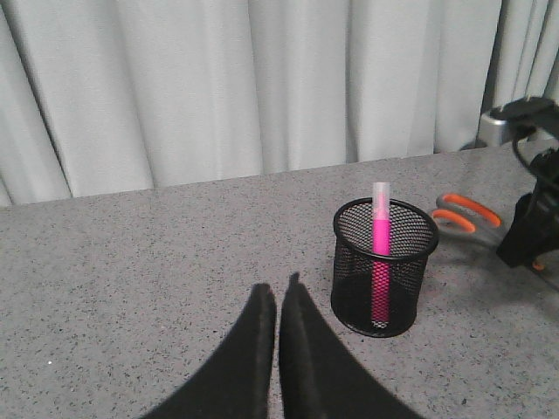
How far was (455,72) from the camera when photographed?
663 millimetres

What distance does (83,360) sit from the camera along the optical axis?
1.204 feet

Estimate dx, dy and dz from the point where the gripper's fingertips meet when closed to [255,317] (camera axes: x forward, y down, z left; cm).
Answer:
(-2.5, -0.7, 0.5)

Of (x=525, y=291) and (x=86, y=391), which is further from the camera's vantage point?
(x=525, y=291)

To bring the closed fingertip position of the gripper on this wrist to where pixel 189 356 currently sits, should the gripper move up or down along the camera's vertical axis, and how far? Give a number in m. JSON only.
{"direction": "down", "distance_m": 0.108}

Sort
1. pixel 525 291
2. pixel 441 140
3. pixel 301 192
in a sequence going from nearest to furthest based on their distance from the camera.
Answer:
pixel 525 291 → pixel 301 192 → pixel 441 140

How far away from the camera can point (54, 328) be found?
1.299 feet

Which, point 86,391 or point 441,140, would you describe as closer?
point 86,391

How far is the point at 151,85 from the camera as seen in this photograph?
56.1 cm

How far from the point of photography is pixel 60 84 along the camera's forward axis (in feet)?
1.64

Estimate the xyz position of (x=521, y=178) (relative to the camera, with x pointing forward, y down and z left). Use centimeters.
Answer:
(63.0, -2.0, -35.0)

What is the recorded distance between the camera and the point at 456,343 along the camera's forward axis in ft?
1.26

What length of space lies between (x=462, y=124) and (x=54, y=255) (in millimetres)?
632

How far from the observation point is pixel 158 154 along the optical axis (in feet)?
2.00

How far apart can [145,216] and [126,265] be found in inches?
3.66

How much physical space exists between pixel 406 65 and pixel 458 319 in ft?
1.17

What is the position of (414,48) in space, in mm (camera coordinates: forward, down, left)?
(592, -196, -184)

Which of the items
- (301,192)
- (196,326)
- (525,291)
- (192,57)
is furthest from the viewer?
(301,192)

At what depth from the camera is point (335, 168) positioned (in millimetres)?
658

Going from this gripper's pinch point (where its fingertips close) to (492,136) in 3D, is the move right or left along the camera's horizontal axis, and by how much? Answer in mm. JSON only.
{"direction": "right", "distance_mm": 177}

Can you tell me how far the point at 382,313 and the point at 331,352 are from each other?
31.8cm

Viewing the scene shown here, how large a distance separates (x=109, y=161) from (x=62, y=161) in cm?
5.6

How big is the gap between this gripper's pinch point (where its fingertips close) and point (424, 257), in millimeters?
253

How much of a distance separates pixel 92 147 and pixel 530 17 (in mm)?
630

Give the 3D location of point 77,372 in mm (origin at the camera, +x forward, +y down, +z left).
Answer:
(358, 148, 167)

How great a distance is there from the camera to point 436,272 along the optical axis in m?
0.46

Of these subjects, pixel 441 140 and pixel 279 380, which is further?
pixel 441 140
